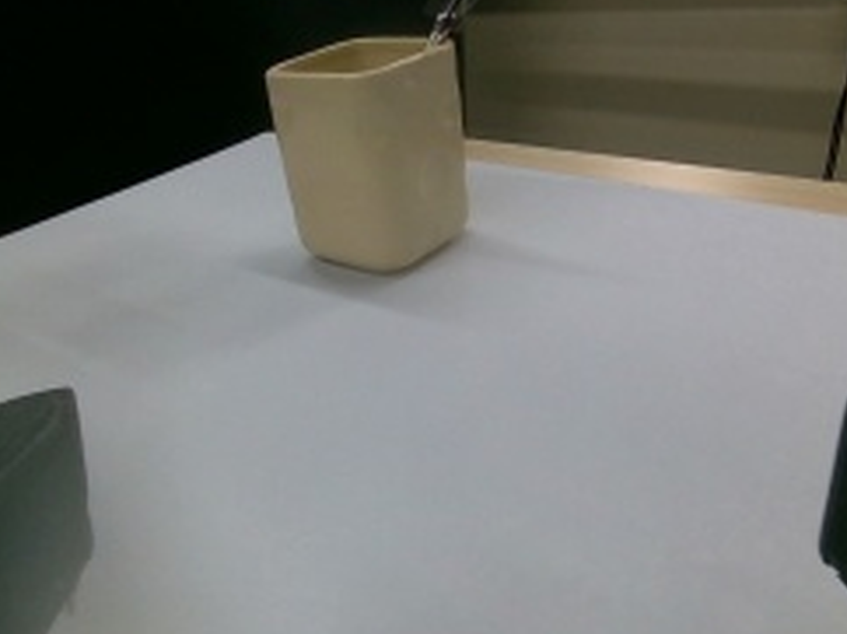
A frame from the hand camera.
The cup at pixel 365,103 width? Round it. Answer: About 10 cm.
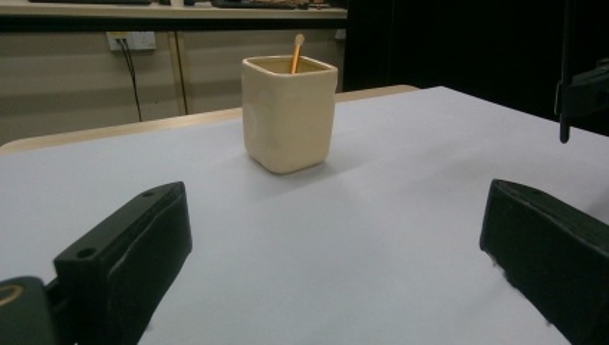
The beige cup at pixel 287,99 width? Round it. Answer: About 10 cm.
